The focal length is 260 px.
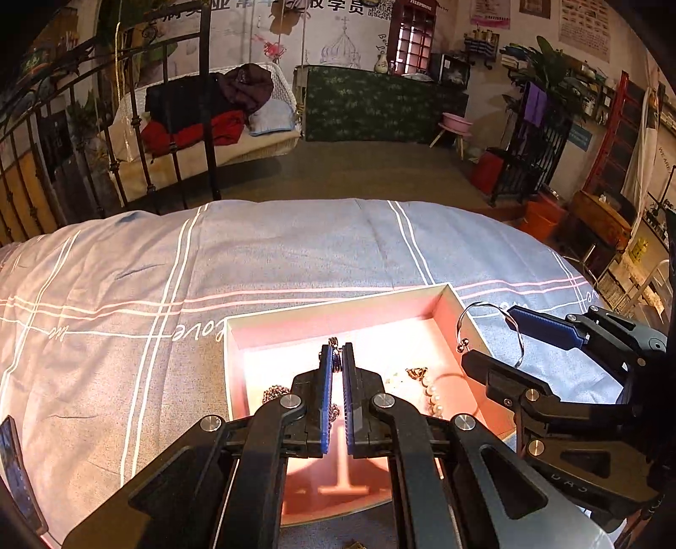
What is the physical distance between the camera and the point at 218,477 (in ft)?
0.155

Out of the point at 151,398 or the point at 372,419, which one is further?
the point at 151,398

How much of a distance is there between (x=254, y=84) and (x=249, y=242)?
1513mm

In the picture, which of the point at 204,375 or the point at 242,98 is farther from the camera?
the point at 242,98

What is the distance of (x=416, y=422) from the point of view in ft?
0.215

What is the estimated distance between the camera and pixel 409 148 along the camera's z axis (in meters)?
2.279

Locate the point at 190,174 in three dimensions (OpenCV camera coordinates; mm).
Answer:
(-733, -549, 1059)

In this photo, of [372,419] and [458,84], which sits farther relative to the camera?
[458,84]

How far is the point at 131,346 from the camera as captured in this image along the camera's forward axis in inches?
8.22

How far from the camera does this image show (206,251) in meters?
0.302

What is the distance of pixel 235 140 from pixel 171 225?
3.361ft

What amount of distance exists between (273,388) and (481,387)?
0.584 feet

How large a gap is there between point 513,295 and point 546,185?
237.1 cm

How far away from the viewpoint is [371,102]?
1963 mm

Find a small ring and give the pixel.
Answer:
(333,343)

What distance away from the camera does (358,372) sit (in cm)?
9.7

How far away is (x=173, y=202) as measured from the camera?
1.077 meters

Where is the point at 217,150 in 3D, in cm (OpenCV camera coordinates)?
(-59.2, -66.3, 105.7)

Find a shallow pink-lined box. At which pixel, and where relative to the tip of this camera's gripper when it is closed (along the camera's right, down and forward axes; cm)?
[338,308], offset (0.0, -1.6, 7.7)
